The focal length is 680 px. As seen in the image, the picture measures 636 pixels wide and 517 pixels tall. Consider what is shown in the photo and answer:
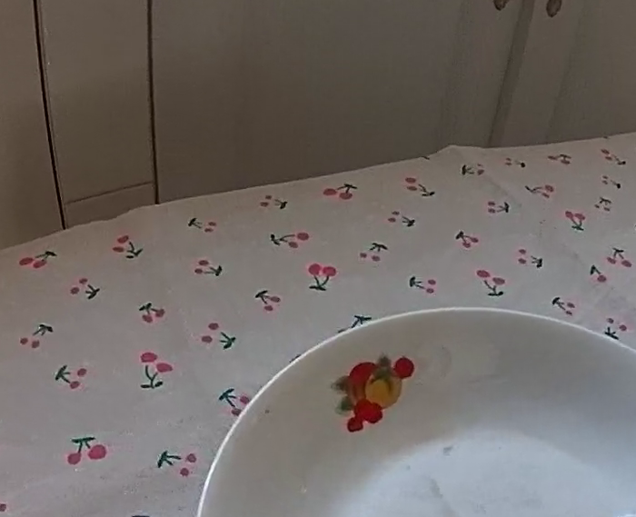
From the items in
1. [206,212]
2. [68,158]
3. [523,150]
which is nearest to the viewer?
[206,212]

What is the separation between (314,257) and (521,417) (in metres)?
0.118

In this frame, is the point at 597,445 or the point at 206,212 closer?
the point at 597,445

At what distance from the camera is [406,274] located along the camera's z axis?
0.295 m

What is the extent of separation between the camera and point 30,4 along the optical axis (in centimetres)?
44.0

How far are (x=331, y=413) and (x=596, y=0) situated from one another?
64.8cm

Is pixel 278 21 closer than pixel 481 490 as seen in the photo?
No

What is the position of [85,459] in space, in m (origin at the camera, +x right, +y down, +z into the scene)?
(-0.078, 0.064, 0.208)

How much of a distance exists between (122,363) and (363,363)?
9.1 cm

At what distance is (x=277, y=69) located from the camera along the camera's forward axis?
22.53 inches

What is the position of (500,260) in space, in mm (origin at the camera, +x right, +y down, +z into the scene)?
(85, 0, 309)

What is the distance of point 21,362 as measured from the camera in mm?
240

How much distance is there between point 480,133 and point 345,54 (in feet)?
0.674

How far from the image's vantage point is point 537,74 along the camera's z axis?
27.62 inches

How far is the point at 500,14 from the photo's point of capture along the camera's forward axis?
2.092 feet

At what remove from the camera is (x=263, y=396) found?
194 millimetres

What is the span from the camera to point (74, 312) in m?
0.261

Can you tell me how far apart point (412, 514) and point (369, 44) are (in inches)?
19.12

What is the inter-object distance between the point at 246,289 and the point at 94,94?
309mm

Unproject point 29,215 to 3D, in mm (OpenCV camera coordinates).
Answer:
(-245, -42, 539)

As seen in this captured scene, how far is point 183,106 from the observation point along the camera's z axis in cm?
55.2

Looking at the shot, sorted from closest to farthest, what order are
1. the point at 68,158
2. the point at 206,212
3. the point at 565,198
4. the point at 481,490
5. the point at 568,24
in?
the point at 481,490 → the point at 206,212 → the point at 565,198 → the point at 68,158 → the point at 568,24
